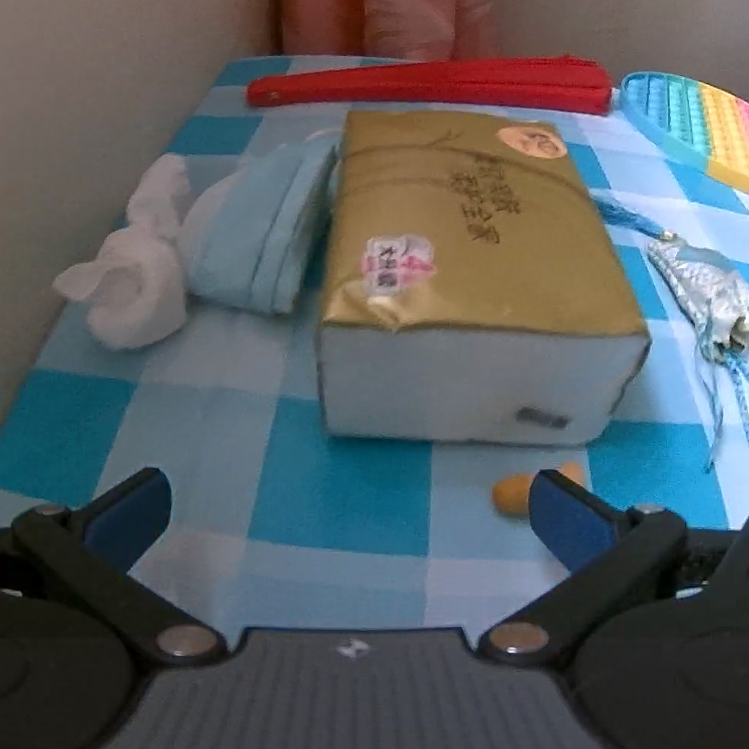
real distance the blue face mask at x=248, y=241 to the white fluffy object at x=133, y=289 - 2.0 inches
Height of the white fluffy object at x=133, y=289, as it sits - 1.8 inches
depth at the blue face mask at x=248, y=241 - 8.8 inches
